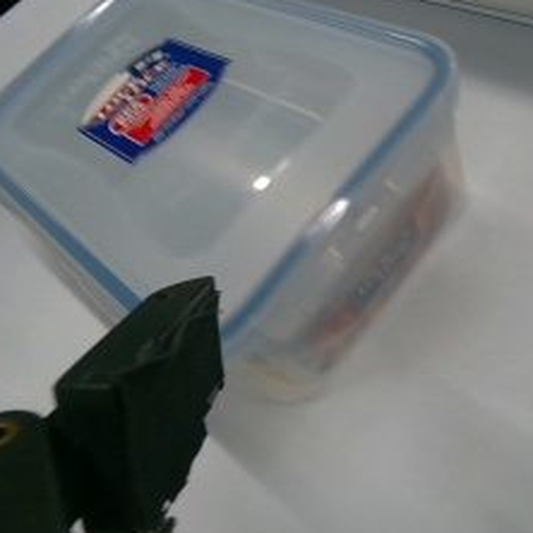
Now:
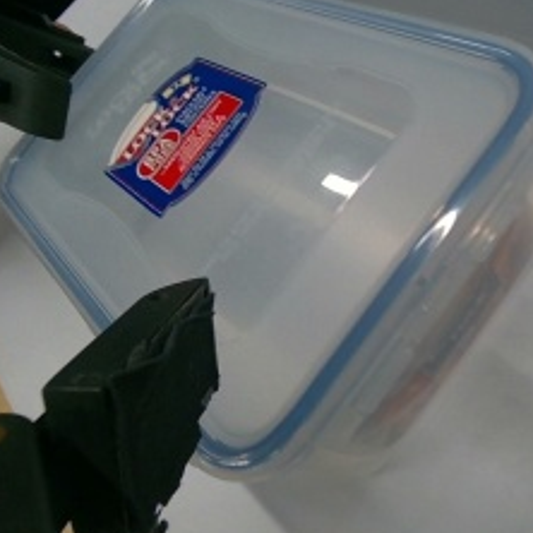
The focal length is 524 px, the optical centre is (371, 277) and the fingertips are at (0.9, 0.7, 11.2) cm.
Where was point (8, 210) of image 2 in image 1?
out of view
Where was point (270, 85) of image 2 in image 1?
[233, 63]
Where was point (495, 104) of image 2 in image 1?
[415, 81]
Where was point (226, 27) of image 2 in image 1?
[194, 16]
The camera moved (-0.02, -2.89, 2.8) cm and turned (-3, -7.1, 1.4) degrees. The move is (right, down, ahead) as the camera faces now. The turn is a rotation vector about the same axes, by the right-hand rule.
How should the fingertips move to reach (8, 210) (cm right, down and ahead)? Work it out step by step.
Same point in image 1: out of view, so can't triangulate
Depth ≈ 19.6 cm
Right of the camera ≈ -13.7 cm
Down from the camera ≈ -2.6 cm
From the fingertips = (right, down, depth) − fingertips = (-13.7, -2.6, 19.6) − (0.9, 0.7, 11.2) = (-14.6, -3.3, 8.4) cm
Between the fingers? no
